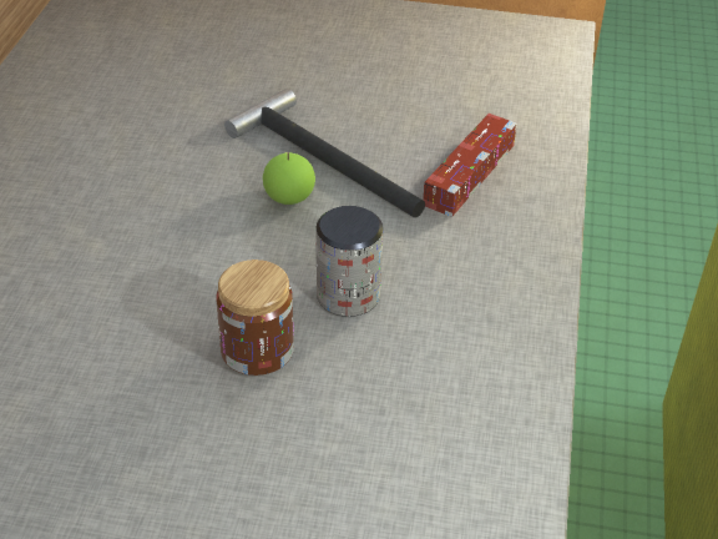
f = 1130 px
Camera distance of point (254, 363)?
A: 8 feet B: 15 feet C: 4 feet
C: 4 feet
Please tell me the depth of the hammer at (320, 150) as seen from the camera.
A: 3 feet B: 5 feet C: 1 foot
B: 5 feet
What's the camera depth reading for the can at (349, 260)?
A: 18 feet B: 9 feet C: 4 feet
C: 4 feet
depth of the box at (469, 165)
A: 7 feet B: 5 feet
B: 5 feet
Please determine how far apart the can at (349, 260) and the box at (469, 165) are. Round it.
1 foot
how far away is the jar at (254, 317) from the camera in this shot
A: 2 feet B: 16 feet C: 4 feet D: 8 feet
C: 4 feet
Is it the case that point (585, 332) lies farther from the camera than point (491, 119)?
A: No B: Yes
B: Yes
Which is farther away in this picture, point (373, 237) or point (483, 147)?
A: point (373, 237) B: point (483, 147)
B: point (483, 147)
